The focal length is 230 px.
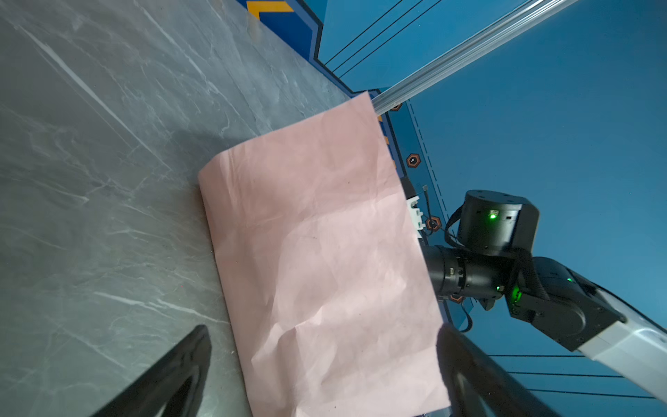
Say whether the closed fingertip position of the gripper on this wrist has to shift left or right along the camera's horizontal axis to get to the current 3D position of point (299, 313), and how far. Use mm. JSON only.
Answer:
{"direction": "left", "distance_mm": 20}

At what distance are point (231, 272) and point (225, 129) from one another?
0.178 meters

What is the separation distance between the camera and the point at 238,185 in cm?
20.6

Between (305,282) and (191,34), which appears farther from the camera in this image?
(191,34)

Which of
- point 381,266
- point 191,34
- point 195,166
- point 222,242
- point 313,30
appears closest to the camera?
point 381,266

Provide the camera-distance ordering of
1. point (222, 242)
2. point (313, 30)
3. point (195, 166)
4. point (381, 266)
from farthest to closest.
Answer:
point (313, 30) → point (195, 166) → point (222, 242) → point (381, 266)

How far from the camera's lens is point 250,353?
0.685 feet

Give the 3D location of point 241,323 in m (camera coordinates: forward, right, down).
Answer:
(0.219, -0.078, 0.104)

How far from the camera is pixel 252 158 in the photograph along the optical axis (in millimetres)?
202

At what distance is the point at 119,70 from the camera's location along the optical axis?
0.224m

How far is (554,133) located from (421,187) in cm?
32.9

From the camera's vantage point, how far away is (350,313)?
0.609 feet

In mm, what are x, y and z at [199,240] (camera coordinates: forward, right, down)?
(239, -128, 34)

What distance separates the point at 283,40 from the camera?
1.701 ft

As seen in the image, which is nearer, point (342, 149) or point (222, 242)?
point (342, 149)

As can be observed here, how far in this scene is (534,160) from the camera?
0.593 metres

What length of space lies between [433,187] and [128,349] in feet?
2.433

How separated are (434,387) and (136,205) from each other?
288mm

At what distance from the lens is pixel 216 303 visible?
0.234 metres

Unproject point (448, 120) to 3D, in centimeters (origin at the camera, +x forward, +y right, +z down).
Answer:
(70.6, 37.3, -24.0)

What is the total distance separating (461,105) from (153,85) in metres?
0.750

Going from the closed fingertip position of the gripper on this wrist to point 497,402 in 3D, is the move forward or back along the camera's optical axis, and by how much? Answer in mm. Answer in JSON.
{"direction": "back", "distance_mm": 31}

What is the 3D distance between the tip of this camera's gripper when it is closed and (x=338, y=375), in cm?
12.1

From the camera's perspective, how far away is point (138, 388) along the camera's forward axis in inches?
2.53

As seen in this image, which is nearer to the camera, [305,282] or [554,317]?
[305,282]

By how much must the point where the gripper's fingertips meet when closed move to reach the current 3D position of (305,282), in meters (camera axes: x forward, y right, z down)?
(0.093, -0.015, 0.007)

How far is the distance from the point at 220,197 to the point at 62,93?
0.455 feet
